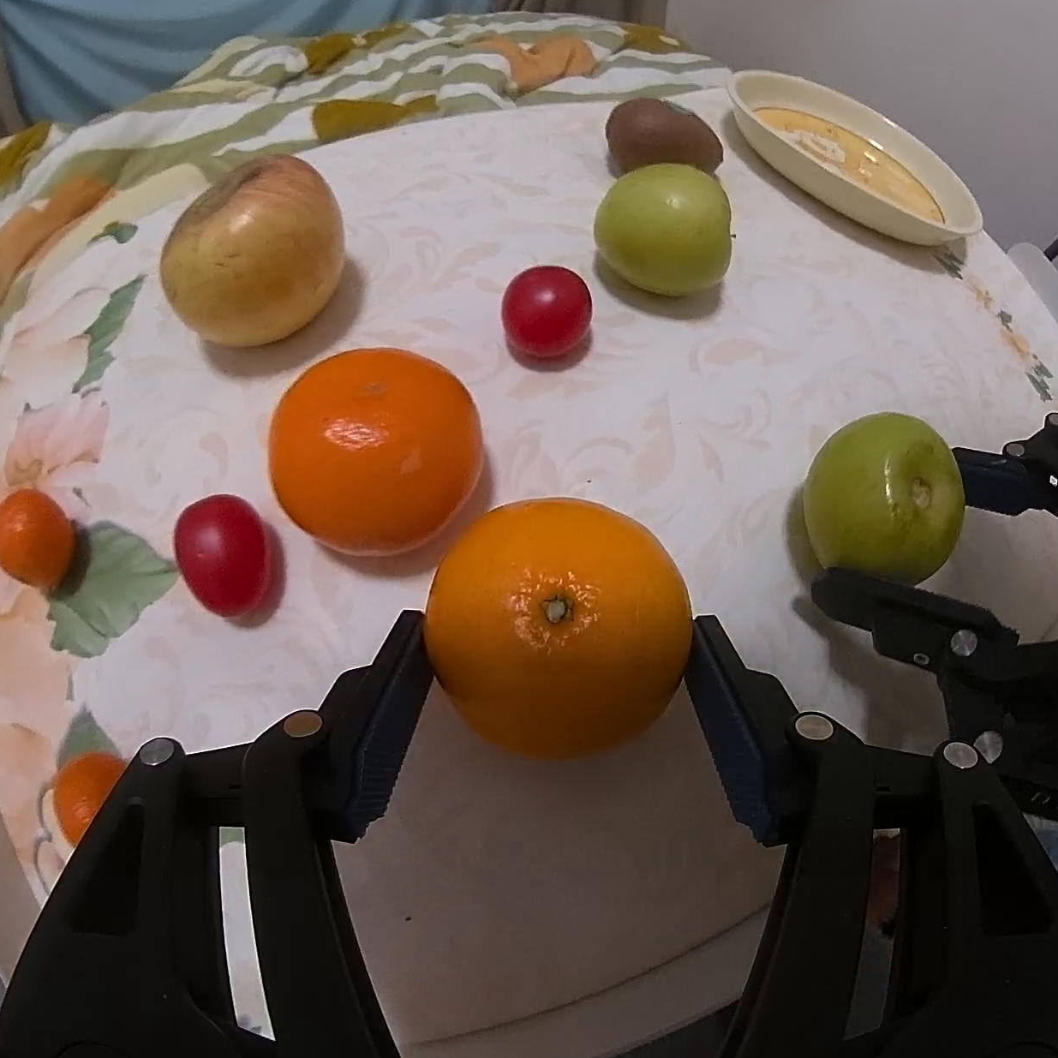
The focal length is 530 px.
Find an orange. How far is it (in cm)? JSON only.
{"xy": [557, 607], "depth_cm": 9.4}
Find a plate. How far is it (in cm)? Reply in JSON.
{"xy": [752, 89], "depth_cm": 28.4}
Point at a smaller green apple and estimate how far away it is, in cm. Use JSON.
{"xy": [881, 492], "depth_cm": 12.2}
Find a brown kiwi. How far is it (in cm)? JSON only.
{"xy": [648, 132], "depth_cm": 21.2}
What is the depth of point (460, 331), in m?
0.183
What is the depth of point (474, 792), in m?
0.121
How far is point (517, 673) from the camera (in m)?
0.092
